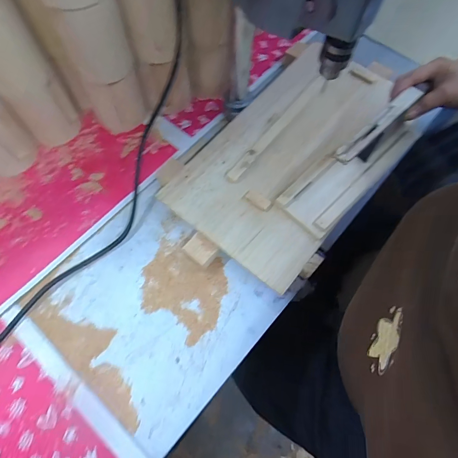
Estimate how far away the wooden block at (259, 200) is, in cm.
43.1
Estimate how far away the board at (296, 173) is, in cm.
47.1
